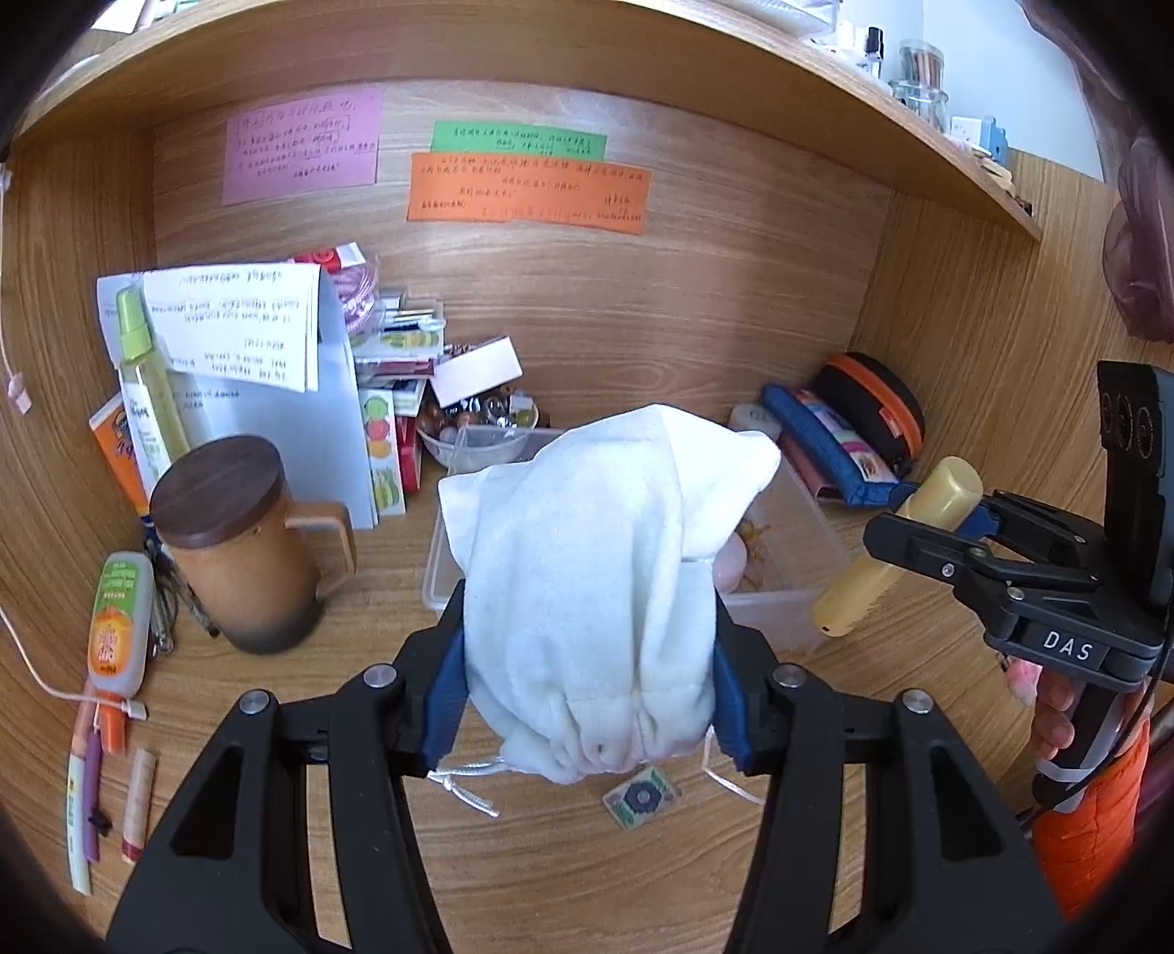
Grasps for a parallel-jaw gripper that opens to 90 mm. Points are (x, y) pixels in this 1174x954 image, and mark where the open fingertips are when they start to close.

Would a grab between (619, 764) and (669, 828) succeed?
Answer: Yes

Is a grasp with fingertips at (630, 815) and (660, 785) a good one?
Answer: No

